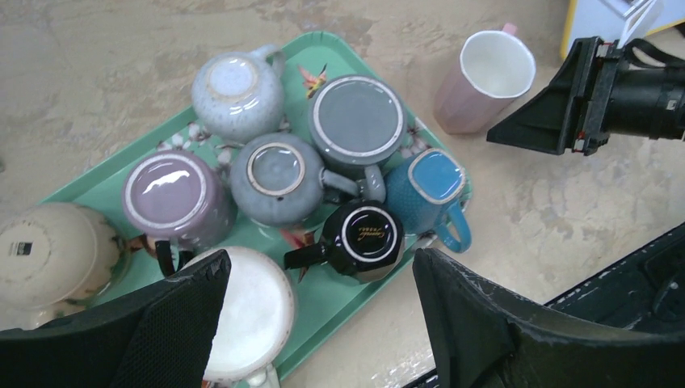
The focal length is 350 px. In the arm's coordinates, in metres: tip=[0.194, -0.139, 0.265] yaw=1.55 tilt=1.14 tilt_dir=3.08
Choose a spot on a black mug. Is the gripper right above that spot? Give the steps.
Black mug: at (360, 246)
Where the gripper would land: (318, 287)
Gap right in the image ≈ 0.031 m
Gap up in the image ≈ 0.029 m
Image right, in the arm's axes = (cos(yaw), sin(yaw)) = (cos(1.55), sin(1.55)) = (0.021, 1.000)
Image up, in the arm's axes = (-sin(yaw), cos(yaw)) = (-1.000, 0.021)
Move = gap right × image right + gap up × image up = 0.031 × (0.021, 1.000) + 0.029 × (-1.000, 0.021) = (-0.028, 0.032) m
Target = tip + move = (0.194, -0.139) + (-0.028, 0.032) = (0.166, -0.107) m
Length of the move = √((-0.028)² + 0.032²) = 0.043 m
Lined up (within 0.02 m)? 0.043 ≥ 0.02, so no
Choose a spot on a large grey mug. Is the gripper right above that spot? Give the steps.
Large grey mug: at (358, 116)
Where the gripper would land: (318, 287)
Gap right in the image ≈ 0.033 m
Gap up in the image ≈ 0.164 m
Image right, in the arm's axes = (cos(yaw), sin(yaw)) = (cos(1.55), sin(1.55)) = (0.021, 1.000)
Image up, in the arm's axes = (-sin(yaw), cos(yaw)) = (-1.000, 0.021)
Move = gap right × image right + gap up × image up = 0.033 × (0.021, 1.000) + 0.164 × (-1.000, 0.021) = (-0.163, 0.036) m
Target = tip + move = (0.194, -0.139) + (-0.163, 0.036) = (0.031, -0.103) m
Length of the move = √((-0.163)² + 0.036²) = 0.167 m
Lined up (within 0.02 m)? 0.167 ≥ 0.02, so no
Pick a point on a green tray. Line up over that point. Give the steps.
Green tray: at (331, 299)
Where the gripper would land: (318, 287)
Gap right in the image ≈ 0.014 m
Gap up in the image ≈ -0.013 m
Image right, in the arm's axes = (cos(yaw), sin(yaw)) = (cos(1.55), sin(1.55)) = (0.021, 1.000)
Image up, in the arm's axes = (-sin(yaw), cos(yaw)) = (-1.000, 0.021)
Move = gap right × image right + gap up × image up = 0.014 × (0.021, 1.000) + (-0.013) × (-1.000, 0.021) = (0.013, 0.014) m
Target = tip + move = (0.194, -0.139) + (0.013, 0.014) = (0.207, -0.125) m
Length of the move = √(0.013² + 0.014²) = 0.019 m
Lined up to begin with (within 0.02 m)? 0.019 < 0.02, so yes
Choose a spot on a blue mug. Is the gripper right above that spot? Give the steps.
Blue mug: at (426, 181)
Where the gripper would land: (318, 287)
Gap right in the image ≈ 0.093 m
Gap up in the image ≈ 0.089 m
Image right, in the arm's axes = (cos(yaw), sin(yaw)) = (cos(1.55), sin(1.55)) = (0.021, 1.000)
Image up, in the arm's axes = (-sin(yaw), cos(yaw)) = (-1.000, 0.021)
Move = gap right × image right + gap up × image up = 0.093 × (0.021, 1.000) + 0.089 × (-1.000, 0.021) = (-0.087, 0.095) m
Target = tip + move = (0.194, -0.139) + (-0.087, 0.095) = (0.107, -0.044) m
Length of the move = √((-0.087)² + 0.095²) = 0.129 m
Lined up (within 0.02 m)? 0.129 ≥ 0.02, so no
